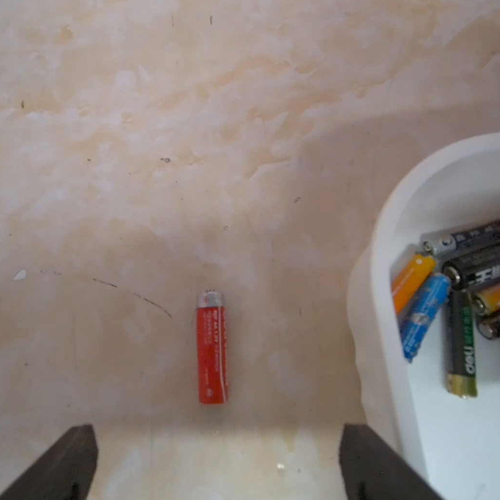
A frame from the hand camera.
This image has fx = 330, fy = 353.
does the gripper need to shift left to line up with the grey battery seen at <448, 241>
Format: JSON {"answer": false}
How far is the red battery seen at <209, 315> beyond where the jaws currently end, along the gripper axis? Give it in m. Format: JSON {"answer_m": 0.064}
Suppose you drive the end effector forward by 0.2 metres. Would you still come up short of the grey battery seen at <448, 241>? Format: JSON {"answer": false}
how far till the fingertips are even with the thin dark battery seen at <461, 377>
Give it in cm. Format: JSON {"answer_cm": 4.4}
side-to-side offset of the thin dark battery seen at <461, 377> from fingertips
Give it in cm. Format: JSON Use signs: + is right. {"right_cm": 11.0}
